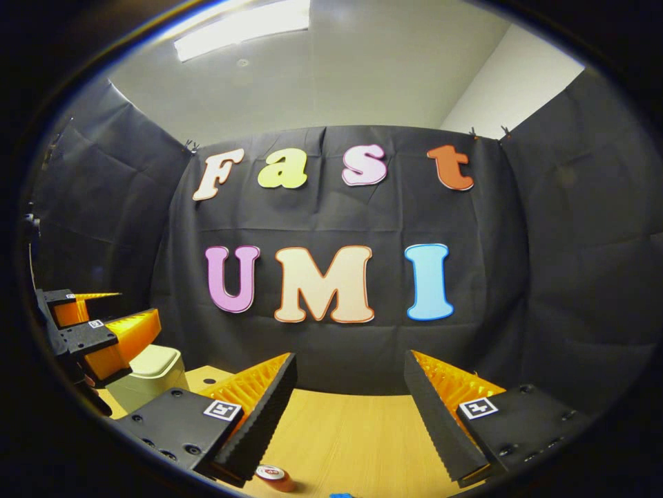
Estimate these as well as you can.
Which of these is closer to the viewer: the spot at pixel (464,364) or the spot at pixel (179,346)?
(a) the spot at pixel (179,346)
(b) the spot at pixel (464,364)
b

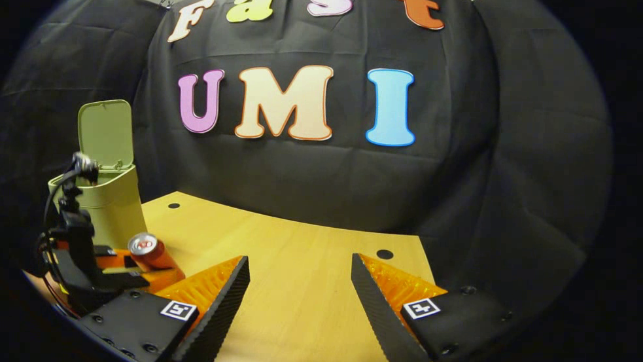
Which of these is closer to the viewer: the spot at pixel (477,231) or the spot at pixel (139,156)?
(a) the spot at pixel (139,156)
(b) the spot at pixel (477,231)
b

